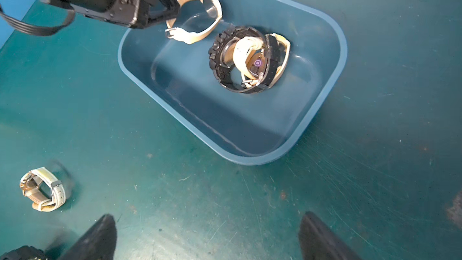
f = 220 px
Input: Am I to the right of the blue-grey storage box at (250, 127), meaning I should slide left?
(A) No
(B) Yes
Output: (A)
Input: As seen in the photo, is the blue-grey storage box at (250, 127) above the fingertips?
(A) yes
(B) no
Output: (A)
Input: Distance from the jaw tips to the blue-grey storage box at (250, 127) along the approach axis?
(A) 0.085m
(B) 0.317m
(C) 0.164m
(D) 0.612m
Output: (C)
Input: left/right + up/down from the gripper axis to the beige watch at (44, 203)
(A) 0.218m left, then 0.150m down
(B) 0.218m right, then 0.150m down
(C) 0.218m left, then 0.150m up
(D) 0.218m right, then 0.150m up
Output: (A)
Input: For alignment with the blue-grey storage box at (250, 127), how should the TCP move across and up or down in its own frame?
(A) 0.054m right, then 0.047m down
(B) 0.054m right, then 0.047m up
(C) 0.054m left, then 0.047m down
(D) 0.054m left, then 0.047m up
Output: (A)
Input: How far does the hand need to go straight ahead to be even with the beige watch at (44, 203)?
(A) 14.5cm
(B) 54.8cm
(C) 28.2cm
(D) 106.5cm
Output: (A)
